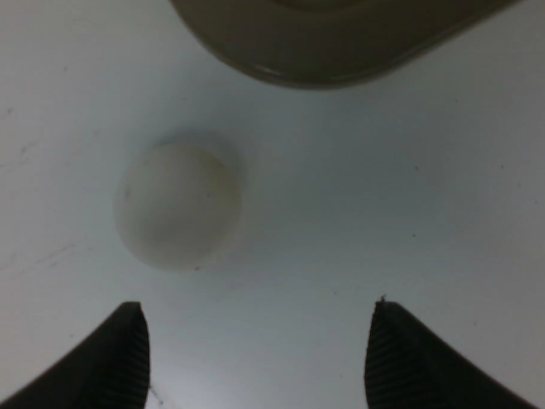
<question>how far away is pixel 197,222 from the camera in this shot
I need it in centimetres. Roughly is fine.</question>
<answer>19</answer>
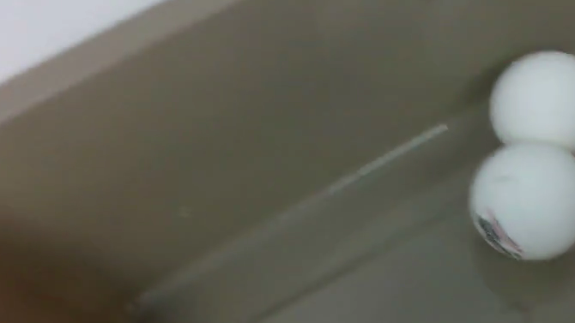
<question>how far away is pixel 468,23 from the camera in this shot
I need it in centimetres. Roughly is fine.</question>
<answer>27</answer>
